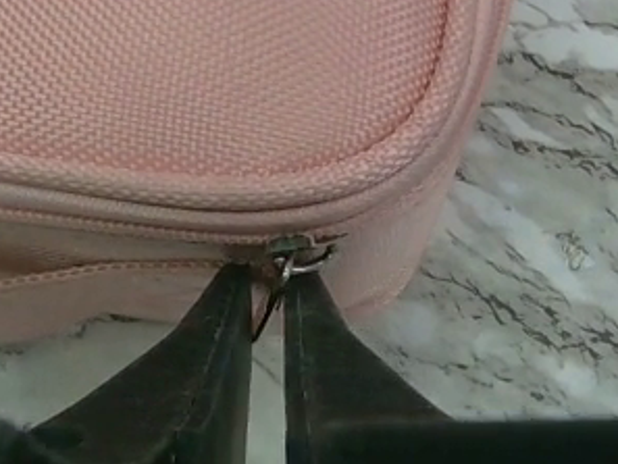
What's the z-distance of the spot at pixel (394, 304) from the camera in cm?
21.1
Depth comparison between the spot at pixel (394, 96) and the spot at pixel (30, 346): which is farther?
spot at pixel (30, 346)
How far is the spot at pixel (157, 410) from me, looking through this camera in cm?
8.4
